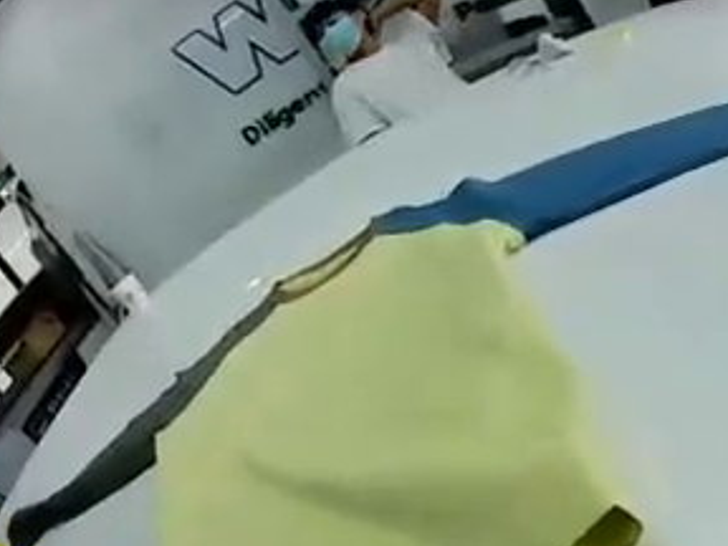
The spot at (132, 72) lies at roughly 265 cm from the camera.
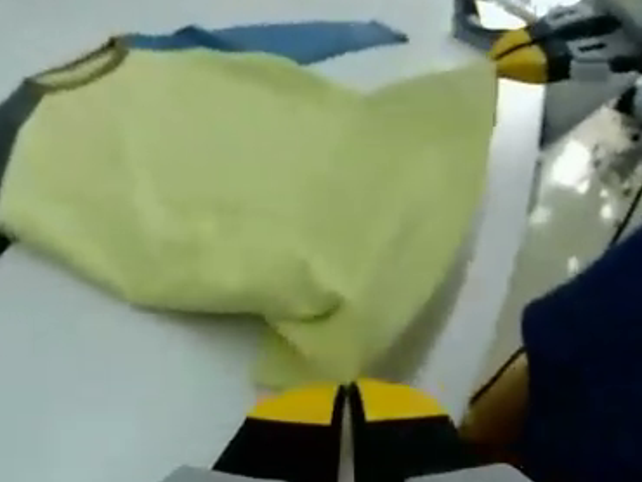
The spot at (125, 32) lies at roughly 39 cm from the camera.
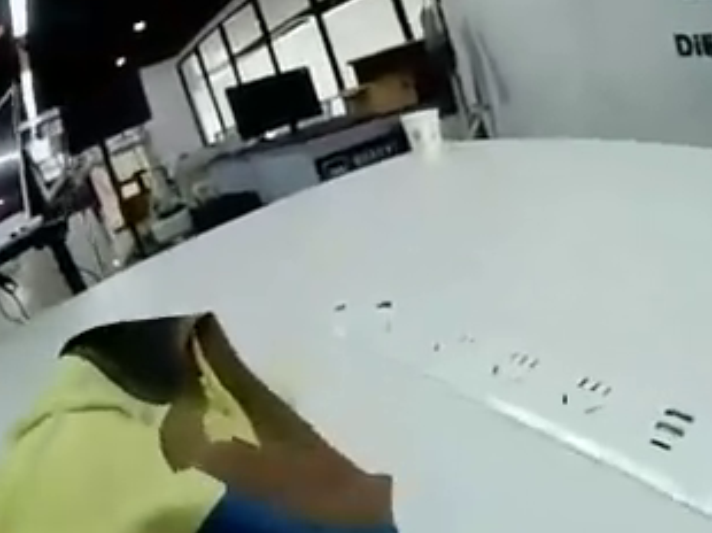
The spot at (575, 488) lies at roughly 18 cm from the camera.
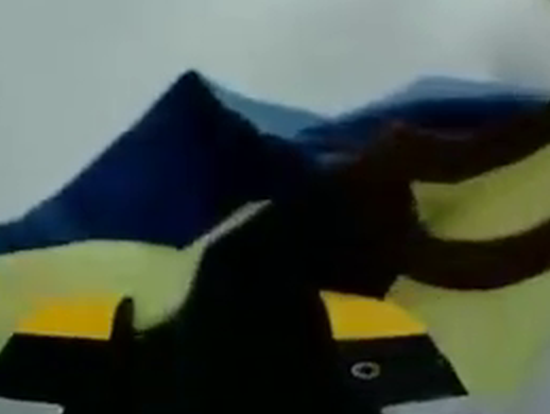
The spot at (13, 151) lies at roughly 19 cm from the camera.
